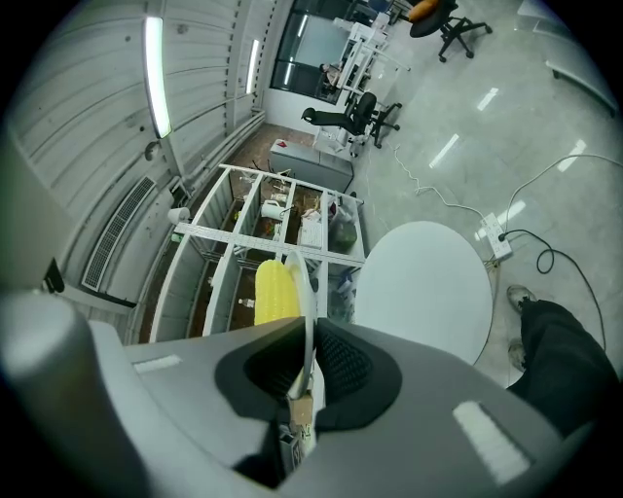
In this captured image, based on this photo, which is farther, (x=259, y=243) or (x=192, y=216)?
(x=192, y=216)

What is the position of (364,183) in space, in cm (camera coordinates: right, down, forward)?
(74.7, -92.7, 198.2)

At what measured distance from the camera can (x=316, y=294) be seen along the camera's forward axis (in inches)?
49.37

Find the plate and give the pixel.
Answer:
(304, 288)

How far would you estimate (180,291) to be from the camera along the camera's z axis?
1.036 m

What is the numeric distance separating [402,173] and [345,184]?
1.325 m

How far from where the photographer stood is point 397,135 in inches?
52.57

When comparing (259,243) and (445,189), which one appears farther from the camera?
(259,243)

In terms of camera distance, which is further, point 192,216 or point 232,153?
point 232,153

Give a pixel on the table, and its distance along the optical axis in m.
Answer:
[424, 288], 0.314 m

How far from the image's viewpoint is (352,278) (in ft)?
4.890

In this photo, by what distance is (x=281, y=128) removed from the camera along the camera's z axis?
3.788m

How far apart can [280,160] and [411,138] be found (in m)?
1.870

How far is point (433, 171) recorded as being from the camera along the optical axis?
896mm

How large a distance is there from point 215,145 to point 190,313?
10.360ft

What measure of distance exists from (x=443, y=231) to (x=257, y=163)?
10.747 ft

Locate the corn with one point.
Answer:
(274,290)

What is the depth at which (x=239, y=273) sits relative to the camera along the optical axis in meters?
1.598

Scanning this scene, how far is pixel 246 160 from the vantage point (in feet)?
8.772

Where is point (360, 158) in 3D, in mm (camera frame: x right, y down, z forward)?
(807, -1514, 2220)
